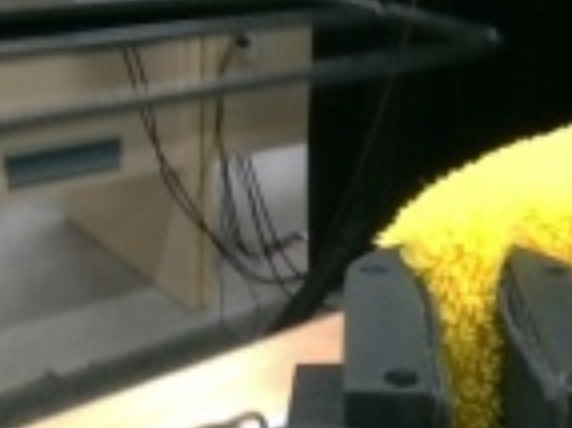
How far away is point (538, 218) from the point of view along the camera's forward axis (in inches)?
4.41

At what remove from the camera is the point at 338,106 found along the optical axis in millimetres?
1562

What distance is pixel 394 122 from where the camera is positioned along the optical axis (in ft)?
5.007

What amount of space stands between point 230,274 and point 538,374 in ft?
5.716

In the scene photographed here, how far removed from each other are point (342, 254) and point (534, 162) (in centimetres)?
152.6

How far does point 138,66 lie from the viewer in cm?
153.9

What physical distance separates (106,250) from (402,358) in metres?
2.030

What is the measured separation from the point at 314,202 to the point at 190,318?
1.231 feet

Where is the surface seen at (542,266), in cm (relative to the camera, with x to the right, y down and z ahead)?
(3.0, 0.6, 9.9)

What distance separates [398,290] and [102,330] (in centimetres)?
171.6

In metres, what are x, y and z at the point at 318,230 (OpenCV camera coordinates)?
(0.066, 0.033, 1.678)

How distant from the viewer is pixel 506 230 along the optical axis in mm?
108

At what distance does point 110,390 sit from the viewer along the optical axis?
1.565 m

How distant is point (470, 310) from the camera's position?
0.099 metres

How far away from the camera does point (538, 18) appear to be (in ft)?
4.668

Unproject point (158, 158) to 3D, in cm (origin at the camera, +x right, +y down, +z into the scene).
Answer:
(-23.1, -10.1, 164.8)

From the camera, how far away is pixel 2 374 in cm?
160.3
